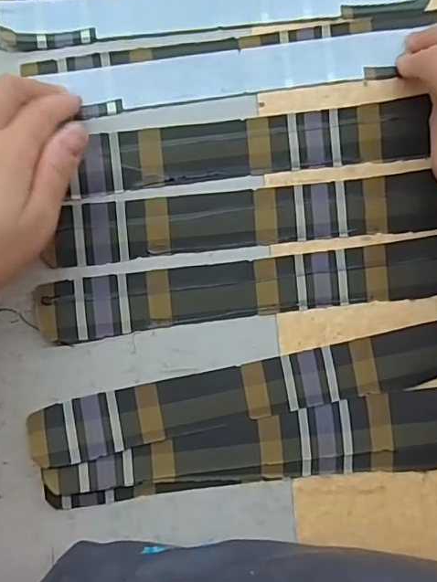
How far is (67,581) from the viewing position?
22.3 cm

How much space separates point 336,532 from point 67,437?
0.18m

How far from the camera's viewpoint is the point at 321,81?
0.34 meters

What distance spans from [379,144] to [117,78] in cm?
16.6

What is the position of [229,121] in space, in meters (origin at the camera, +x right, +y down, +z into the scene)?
(0.007, -0.104, 0.336)

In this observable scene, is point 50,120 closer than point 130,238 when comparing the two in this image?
Yes

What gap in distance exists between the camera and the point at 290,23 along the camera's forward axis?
1.115 ft

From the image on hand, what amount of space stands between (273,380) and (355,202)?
12.2 cm

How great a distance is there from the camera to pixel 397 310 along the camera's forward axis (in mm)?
339

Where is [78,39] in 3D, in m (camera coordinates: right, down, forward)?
(-0.085, -0.151, 0.329)

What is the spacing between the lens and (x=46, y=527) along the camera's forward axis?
31.0cm

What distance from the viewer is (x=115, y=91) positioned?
329 mm

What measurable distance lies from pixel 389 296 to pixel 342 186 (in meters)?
0.07

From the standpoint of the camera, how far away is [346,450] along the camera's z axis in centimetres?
32.7

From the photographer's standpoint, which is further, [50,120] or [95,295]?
[95,295]

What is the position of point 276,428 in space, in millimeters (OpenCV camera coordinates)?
(36, 85, 325)

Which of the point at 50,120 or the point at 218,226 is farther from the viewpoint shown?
the point at 218,226

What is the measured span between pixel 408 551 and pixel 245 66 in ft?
1.04

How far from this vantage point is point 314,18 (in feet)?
1.12

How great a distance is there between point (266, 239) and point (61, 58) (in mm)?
165

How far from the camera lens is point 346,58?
13.48 inches
